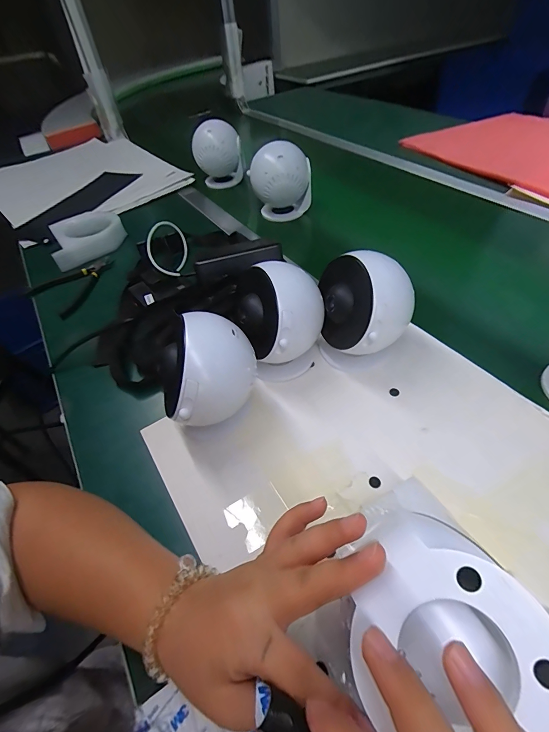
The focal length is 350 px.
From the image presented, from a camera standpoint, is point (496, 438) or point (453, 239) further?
point (453, 239)

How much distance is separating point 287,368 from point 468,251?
1.363 meters

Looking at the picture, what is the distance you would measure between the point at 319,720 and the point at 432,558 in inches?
3.14

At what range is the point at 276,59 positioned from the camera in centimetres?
169.6

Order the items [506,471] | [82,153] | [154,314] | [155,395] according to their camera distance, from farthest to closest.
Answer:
[82,153] → [154,314] → [155,395] → [506,471]

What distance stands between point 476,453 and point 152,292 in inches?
17.27

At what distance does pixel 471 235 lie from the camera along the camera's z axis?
139.1 centimetres

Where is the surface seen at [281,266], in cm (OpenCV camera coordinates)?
(0.7, -10.3, 36.0)

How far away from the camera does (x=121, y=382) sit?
0.422m

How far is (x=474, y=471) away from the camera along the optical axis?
0.320 metres

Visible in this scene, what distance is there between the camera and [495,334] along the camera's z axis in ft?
4.041

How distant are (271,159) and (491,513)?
0.598 m

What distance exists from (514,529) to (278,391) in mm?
245

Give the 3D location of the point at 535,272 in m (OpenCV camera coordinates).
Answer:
(0.823, -0.294, 1.100)

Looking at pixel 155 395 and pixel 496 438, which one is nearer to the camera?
pixel 496 438

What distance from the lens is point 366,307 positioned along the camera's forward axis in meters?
0.336

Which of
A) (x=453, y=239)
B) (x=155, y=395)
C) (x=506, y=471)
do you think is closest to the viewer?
(x=506, y=471)

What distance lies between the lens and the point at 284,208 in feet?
2.265

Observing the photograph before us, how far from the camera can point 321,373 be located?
1.351ft

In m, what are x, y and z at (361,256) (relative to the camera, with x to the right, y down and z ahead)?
(0.087, -0.109, 0.350)

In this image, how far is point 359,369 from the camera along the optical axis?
41.2 centimetres

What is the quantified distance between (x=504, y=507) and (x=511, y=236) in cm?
112.1

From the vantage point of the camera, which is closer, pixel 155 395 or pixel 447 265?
pixel 155 395
